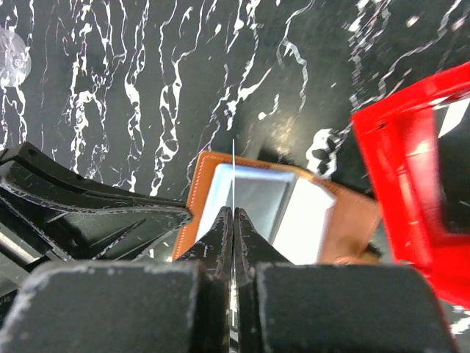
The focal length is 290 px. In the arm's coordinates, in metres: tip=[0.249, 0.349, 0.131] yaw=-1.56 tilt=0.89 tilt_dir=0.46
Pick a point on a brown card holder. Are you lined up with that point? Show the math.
Brown card holder: at (355, 218)
Spot straight below the gripper: (291, 193)
Error right in the picture ≈ 0.047 m
Error up in the picture ≈ -0.019 m
Picture right, in the arm's axes = (cos(yaw), sin(yaw)) = (cos(-1.56), sin(-1.56)) = (0.011, -1.000)
Picture up, in the arm's axes = (-sin(yaw), cos(yaw)) = (1.000, 0.011)
Move = error right × picture right + error up × picture up = 0.047 × (0.011, -1.000) + (-0.019) × (1.000, 0.011) = (-0.018, -0.047) m
Goal = tip + move = (0.249, 0.349) + (-0.018, -0.047) = (0.231, 0.302) m
Length of the move = √((-0.018)² + (-0.047)²) = 0.050 m
Lined up (within 0.02 m)? 0.050 ≥ 0.02, so no
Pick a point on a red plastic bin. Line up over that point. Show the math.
Red plastic bin: at (395, 129)
Spot straight below the gripper: (291, 193)
Error right in the picture ≈ 0.073 m
Error up in the picture ≈ 0.047 m
Picture right, in the arm's axes = (cos(yaw), sin(yaw)) = (cos(-1.56), sin(-1.56)) = (0.011, -1.000)
Picture up, in the arm's axes = (-sin(yaw), cos(yaw)) = (1.000, 0.011)
Move = error right × picture right + error up × picture up = 0.073 × (0.011, -1.000) + 0.047 × (1.000, 0.011) = (0.048, -0.072) m
Goal = tip + move = (0.249, 0.349) + (0.048, -0.072) = (0.297, 0.277) m
Length of the move = √(0.048² + (-0.072)²) = 0.087 m
Already lined up (within 0.02 m)? 0.087 ≥ 0.02, so no
